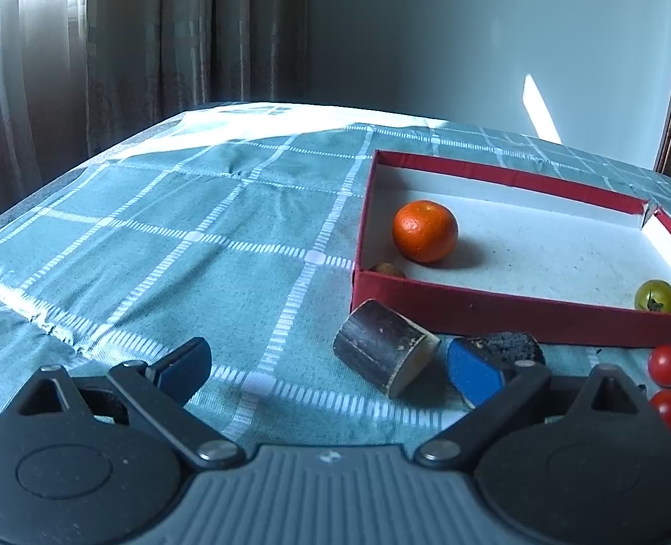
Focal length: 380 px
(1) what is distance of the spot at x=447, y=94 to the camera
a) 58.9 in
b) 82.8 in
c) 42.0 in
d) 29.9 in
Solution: c) 42.0 in
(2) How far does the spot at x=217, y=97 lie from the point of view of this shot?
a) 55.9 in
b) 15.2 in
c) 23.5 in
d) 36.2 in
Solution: d) 36.2 in
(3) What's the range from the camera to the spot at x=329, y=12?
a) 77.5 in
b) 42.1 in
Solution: b) 42.1 in
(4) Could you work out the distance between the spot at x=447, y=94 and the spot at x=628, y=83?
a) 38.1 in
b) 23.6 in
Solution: b) 23.6 in
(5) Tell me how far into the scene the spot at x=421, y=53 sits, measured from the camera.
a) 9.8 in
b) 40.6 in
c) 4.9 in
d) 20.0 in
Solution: b) 40.6 in
